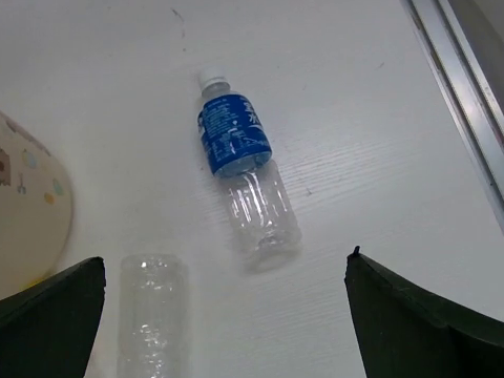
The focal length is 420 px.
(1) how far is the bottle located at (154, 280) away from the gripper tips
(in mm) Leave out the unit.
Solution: 321
